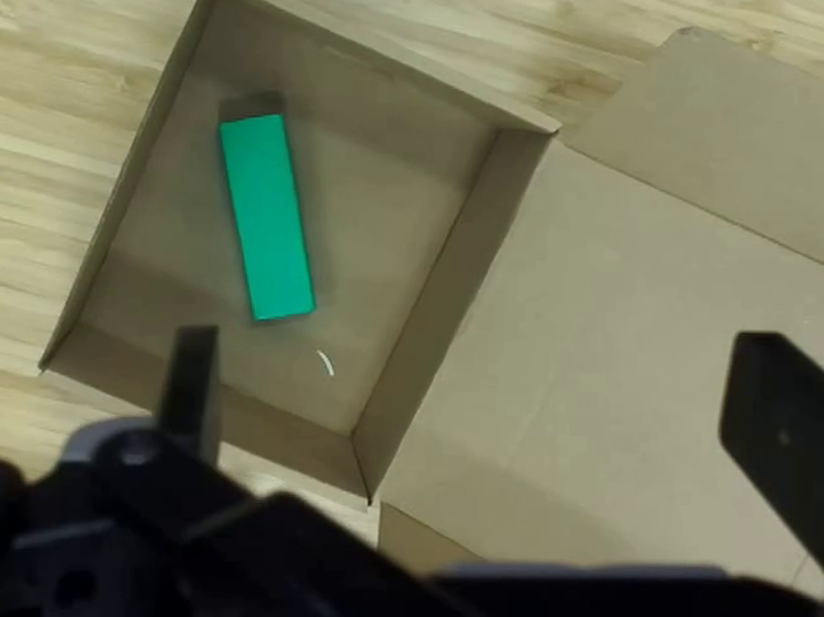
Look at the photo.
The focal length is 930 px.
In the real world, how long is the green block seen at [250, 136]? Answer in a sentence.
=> A ruler laid along the green block seen at [250, 136] would read about 3.5 inches.
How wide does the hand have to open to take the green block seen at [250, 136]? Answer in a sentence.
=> The true width of the green block seen at [250, 136] is 1.1 inches.
